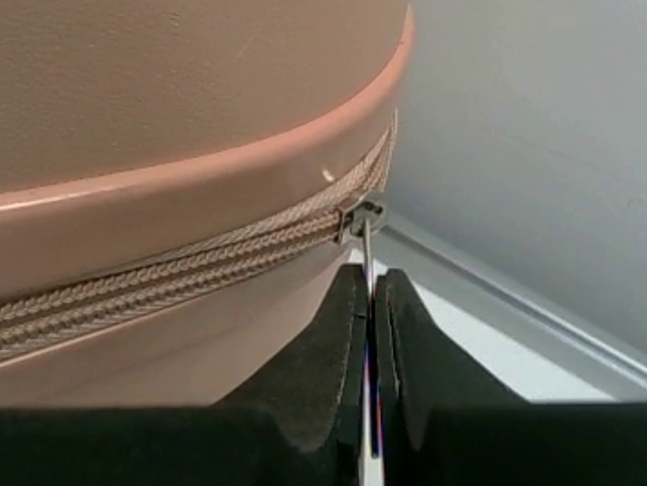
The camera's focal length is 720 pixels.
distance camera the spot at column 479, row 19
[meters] 0.303m.
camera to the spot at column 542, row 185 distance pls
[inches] 12.9in.
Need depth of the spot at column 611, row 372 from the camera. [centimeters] 30.1cm.
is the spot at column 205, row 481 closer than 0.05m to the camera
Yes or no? Yes.
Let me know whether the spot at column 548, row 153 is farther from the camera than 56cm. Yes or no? No.
